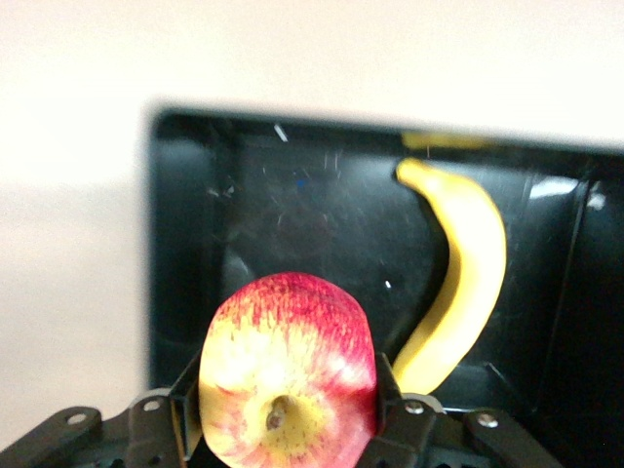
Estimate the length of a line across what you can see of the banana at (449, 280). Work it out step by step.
Real size ≈ 15.1 cm
Edges: (448, 374), (451, 174)
Size in the image = √((451 − 448)² + (374 − 174)²) = 200 px
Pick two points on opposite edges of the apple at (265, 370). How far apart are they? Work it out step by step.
Real size ≈ 6.0 cm
Edges: (200, 370), (374, 370)
Size in the image = 374 − 200 = 174 px
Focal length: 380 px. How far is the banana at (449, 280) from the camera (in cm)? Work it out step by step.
Distance = focal length × real size / size in the image = 380 × 15.1 / 200 = 28.7 cm
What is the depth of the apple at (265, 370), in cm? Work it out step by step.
Distance = focal length × real size / size in the image = 380 × 6.0 / 174 = 13.1 cm
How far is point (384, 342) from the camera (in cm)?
32.0
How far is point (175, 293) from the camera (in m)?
0.255
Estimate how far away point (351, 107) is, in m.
0.287
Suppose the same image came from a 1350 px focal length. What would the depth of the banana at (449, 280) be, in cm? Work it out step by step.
Distance = focal length × real size / size in the image = 1350 × 15.1 / 200 = 101.9 cm
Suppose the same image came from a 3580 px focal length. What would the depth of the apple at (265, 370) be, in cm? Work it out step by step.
Distance = focal length × real size / size in the image = 3580 × 6.0 / 174 = 123.4 cm
